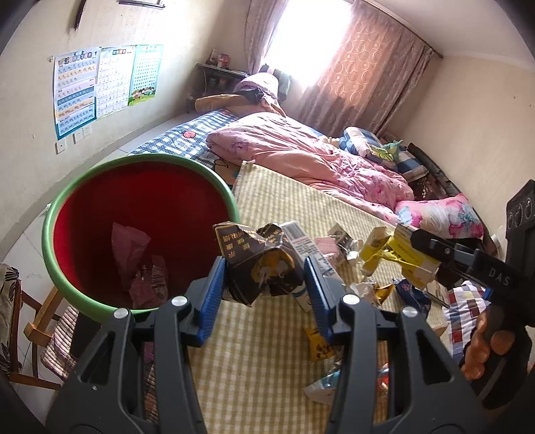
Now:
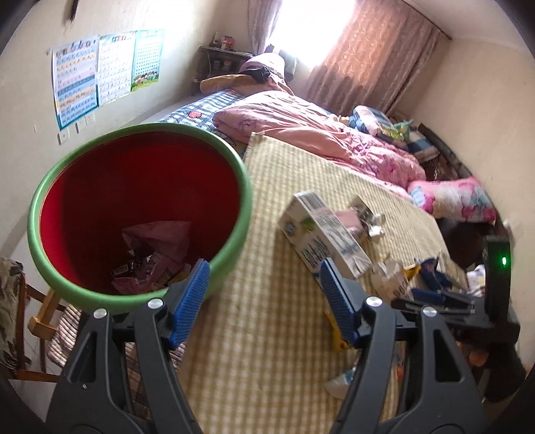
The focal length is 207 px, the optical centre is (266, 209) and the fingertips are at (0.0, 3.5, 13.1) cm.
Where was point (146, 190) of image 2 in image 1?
[144, 213]
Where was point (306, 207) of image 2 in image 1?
[287, 237]
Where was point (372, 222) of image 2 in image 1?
[351, 247]
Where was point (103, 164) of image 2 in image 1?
[105, 188]
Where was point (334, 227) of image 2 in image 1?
[312, 254]
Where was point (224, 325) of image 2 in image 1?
[215, 335]
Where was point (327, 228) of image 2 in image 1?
[305, 255]
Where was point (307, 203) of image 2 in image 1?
[288, 233]
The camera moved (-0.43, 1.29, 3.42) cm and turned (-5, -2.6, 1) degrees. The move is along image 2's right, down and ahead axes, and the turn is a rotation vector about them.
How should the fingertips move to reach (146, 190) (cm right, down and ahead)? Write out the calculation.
Match in image 1: (144, 213)
Lens distortion: too large to triangulate
Depth by eye: about 27.8 cm
Right of the camera: about -18.3 cm
Down from the camera: about -2.9 cm
Offset = (right, down, depth) - fingertips = (-18.3, -2.9, 27.8) - (0.0, 3.5, 13.1) = (-18.3, -6.4, 14.7) cm
If I closed now, would that point be between the fingertips? no
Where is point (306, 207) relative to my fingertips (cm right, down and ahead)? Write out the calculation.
Match in image 1: (287, 237)
Lens distortion: small
With the camera's turn undone = (287, 237) rotated by (5, 2.6, -1) degrees = (297, 218)
Disparity in y = 218 - 207 = 11 px
Pixels from centre = 218 - 209 = 9 px
Depth = (focal length * move down - pixels from centre * move ahead) / disparity = (207 * 1.29 - 9 * 3.42) / 11 = (267.03 - 30.78) / 11 = 236.25 / 11 = 21.5 cm
Right of the camera = (x - centre x) * depth / focal length = (306 - 266) * 21.5 / 207 = 4.2 cm
Down from the camera = (y - centre y) * depth / focal length = (207 - 209) * 21.5 / 207 = -0.2 cm
Offset = (right, down, depth) - fingertips = (4.2, -0.2, 21.5) - (0.0, 3.5, 13.1) = (4.2, -3.7, 8.4) cm
If I closed now, would that point be between the fingertips? no
